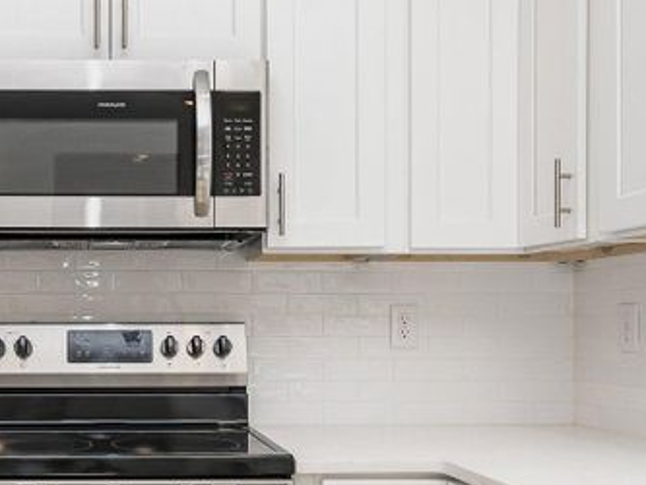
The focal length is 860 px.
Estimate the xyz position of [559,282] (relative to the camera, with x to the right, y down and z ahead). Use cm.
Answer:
(67, 13, 275)

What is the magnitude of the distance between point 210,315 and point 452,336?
2.36 feet

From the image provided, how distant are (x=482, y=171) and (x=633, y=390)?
699mm

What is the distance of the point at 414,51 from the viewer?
2359 millimetres

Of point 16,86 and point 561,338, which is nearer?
point 16,86

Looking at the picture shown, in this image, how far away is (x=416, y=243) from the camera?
2339 millimetres

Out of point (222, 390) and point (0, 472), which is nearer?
point (0, 472)

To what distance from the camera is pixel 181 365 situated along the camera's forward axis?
2297 millimetres

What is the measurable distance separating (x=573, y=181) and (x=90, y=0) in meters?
1.22

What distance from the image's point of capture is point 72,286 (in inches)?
92.9

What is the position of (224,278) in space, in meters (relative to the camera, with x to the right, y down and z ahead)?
(-0.29, 0.10, 2.47)

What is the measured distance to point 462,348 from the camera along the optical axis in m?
2.66

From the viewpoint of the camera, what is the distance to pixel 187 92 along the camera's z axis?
2080 millimetres

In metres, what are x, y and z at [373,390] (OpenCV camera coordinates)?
(0.14, 0.44, 2.57)

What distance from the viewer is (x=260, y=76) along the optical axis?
2129 mm

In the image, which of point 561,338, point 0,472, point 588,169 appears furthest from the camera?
point 561,338

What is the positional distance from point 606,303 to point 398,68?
2.89 ft

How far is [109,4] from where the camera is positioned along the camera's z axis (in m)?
2.15

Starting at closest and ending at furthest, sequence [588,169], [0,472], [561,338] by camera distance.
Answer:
[0,472] < [588,169] < [561,338]

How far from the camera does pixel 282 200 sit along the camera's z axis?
223 cm

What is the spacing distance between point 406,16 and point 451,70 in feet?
0.59

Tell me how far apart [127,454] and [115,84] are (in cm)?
87

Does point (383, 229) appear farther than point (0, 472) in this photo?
Yes
